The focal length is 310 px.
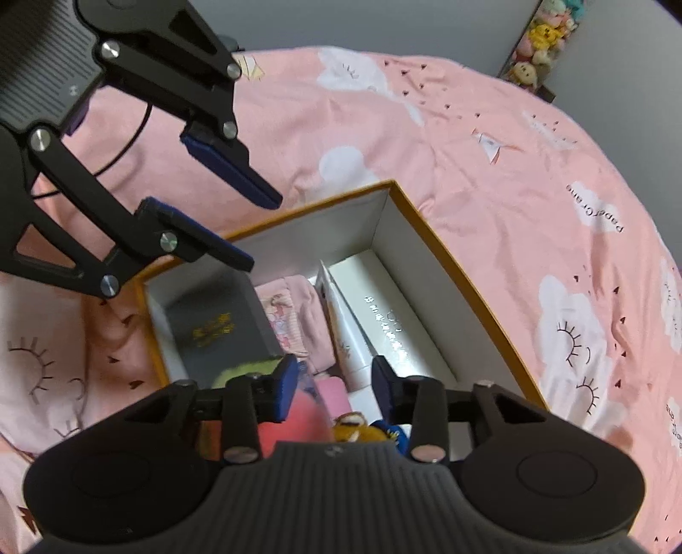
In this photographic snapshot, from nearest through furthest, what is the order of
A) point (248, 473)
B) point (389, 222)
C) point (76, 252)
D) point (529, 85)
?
point (248, 473) < point (76, 252) < point (389, 222) < point (529, 85)

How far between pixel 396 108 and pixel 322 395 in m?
0.378

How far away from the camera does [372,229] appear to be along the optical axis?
30.9 cm

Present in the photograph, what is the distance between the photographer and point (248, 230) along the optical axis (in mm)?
218

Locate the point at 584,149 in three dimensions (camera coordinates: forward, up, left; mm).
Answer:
(667, 408, -740)

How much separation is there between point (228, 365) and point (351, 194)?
0.158 meters

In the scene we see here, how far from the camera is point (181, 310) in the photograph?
232 mm

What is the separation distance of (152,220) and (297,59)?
46.4 centimetres

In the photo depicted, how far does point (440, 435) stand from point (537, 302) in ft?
1.163

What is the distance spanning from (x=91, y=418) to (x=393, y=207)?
0.338 m

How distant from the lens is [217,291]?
23.0cm

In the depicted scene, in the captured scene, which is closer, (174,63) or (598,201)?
(174,63)

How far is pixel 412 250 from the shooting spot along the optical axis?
267mm

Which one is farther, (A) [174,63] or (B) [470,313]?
(B) [470,313]

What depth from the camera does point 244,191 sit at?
137 mm

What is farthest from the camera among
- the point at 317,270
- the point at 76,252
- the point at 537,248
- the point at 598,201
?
the point at 598,201

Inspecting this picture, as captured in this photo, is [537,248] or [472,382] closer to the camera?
[472,382]

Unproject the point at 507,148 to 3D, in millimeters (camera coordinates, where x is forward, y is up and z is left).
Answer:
(512, 267, -332)

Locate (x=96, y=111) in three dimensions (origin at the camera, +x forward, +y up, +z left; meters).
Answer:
(0.208, 0.170, 0.232)

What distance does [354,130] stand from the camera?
0.332m

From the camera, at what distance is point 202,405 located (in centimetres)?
8.2

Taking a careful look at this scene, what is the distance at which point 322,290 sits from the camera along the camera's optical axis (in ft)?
0.972

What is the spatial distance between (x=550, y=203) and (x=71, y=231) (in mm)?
682
